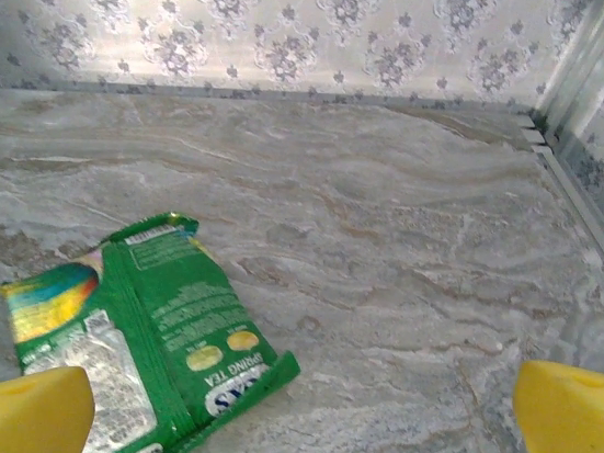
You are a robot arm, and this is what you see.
the spot at (565, 295) z distance from camera ... 31 centimetres
the spot at (148, 79) z distance from camera ... 46 centimetres
the spot at (91, 30) z distance from camera ... 42 centimetres
the spot at (29, 404) z distance from camera ... 7 centimetres
the spot at (521, 445) z distance from camera ... 23 centimetres
the spot at (27, 99) z distance from camera ... 42 centimetres
est. distance the spot at (148, 79) to the spot at (565, 295) ... 44 centimetres
viewer distance to the spot at (137, 117) ... 42 centimetres
